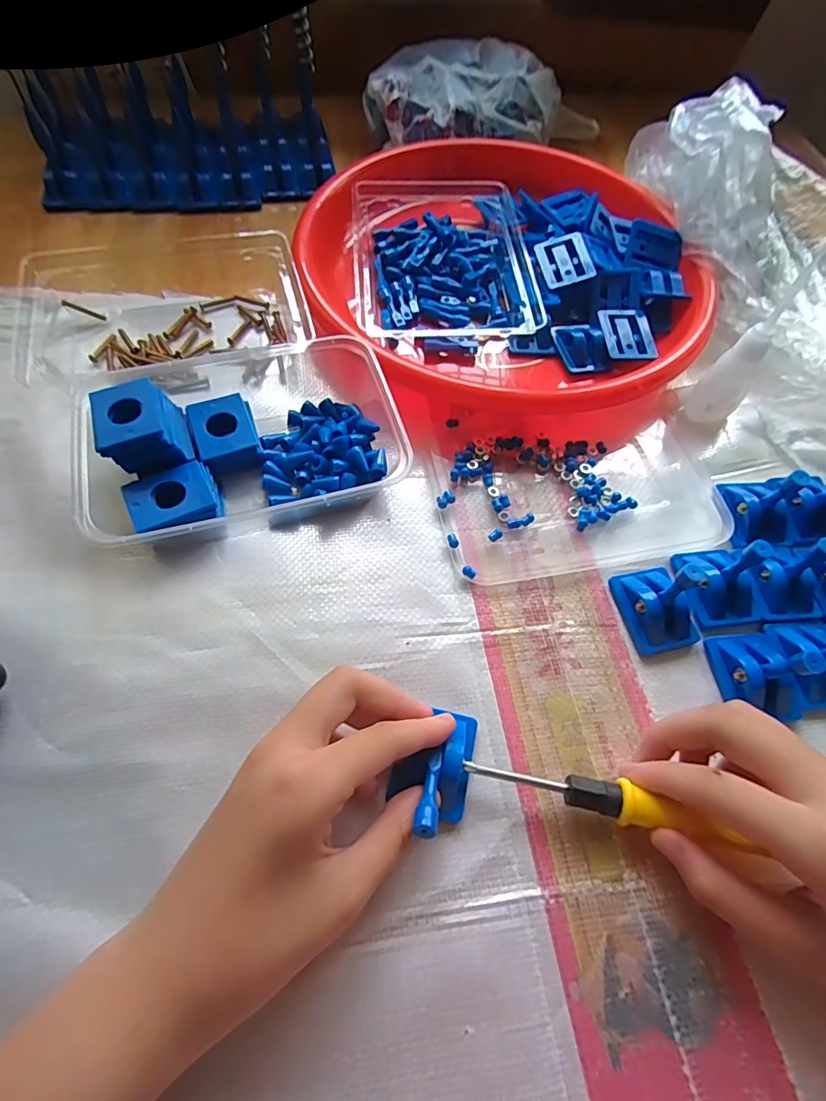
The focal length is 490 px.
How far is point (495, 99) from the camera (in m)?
0.427
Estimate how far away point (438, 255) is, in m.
0.347
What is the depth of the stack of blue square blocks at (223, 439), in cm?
29.4
